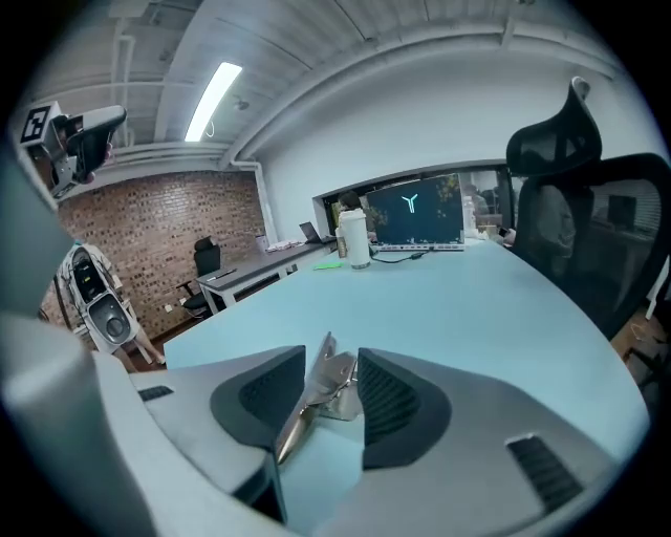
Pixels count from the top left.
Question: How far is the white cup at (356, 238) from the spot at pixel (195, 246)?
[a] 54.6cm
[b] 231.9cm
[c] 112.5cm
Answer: [b]

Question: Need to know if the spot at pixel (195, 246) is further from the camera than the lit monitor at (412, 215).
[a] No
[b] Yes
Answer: [b]

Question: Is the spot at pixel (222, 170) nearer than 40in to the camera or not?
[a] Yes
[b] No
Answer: [b]

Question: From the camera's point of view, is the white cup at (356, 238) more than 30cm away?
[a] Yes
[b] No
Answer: [a]

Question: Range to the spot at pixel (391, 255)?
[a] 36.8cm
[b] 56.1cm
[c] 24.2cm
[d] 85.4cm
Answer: [b]

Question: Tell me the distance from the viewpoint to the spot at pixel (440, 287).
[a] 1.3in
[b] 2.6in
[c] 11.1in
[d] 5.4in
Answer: [c]

